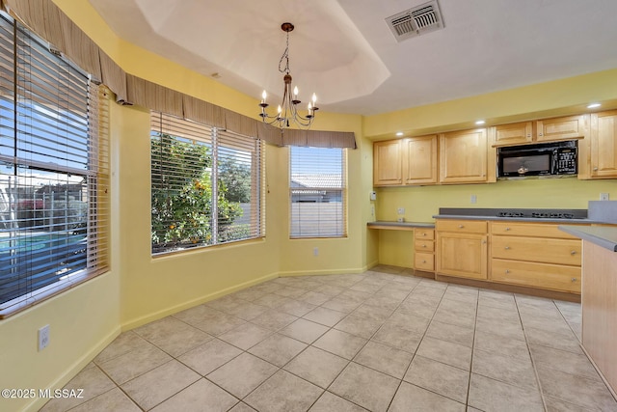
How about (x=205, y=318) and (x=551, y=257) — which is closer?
(x=205, y=318)

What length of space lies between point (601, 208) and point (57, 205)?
191 inches

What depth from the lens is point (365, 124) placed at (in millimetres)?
4199

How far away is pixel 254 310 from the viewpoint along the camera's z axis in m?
2.75

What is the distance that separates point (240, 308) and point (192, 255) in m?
0.77

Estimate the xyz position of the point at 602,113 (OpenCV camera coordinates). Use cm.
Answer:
(338, -107, 300)

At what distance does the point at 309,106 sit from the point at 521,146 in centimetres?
303

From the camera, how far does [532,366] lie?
1805mm

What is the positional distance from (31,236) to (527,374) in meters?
3.20

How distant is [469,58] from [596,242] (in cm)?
201

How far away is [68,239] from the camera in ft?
5.92

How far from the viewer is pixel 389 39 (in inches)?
89.5

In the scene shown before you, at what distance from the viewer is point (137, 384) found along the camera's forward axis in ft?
5.39

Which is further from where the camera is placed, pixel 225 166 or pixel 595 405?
pixel 225 166

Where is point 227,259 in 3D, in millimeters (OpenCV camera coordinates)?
(-994, 647, 3172)

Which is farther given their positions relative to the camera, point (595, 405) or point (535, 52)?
point (535, 52)

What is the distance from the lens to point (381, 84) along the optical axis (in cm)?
310

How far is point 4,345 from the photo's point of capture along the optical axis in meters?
1.28

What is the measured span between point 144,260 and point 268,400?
67.3 inches

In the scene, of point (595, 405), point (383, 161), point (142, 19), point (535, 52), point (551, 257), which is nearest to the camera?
point (595, 405)

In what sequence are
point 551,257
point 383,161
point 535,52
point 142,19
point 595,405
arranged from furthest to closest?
point 383,161 → point 551,257 → point 535,52 → point 142,19 → point 595,405

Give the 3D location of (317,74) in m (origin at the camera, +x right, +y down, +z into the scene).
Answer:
(0.12, -1.72, 3.41)

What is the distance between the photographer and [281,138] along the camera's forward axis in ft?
12.4
